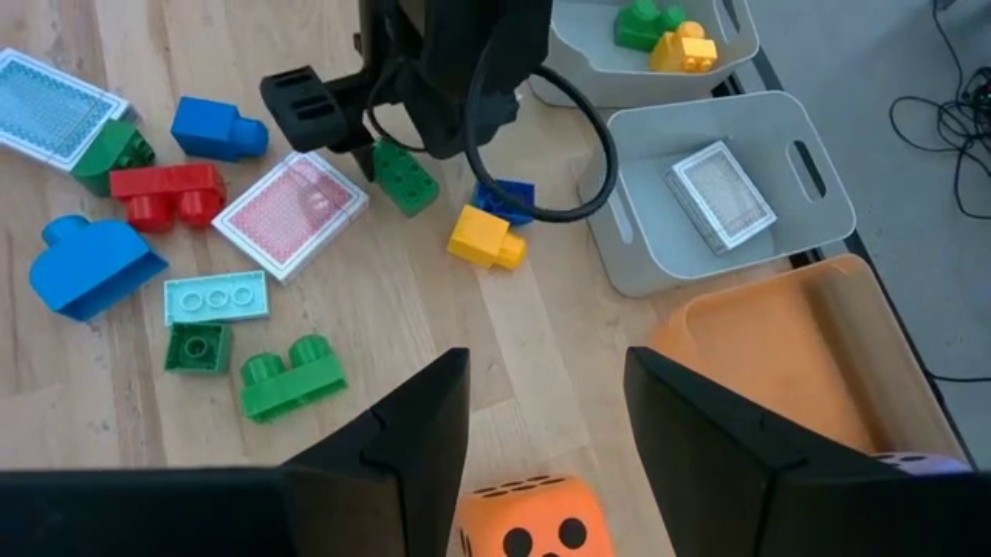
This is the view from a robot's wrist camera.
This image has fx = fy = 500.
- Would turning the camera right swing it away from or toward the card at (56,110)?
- away from
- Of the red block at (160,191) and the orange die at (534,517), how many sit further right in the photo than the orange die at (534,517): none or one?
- none
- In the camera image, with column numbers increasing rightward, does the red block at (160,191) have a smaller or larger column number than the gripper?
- smaller
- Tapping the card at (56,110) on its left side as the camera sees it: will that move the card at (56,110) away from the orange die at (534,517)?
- no
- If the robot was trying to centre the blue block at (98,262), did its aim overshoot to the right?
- yes
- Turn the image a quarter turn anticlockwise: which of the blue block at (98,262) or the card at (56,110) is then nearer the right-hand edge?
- the blue block
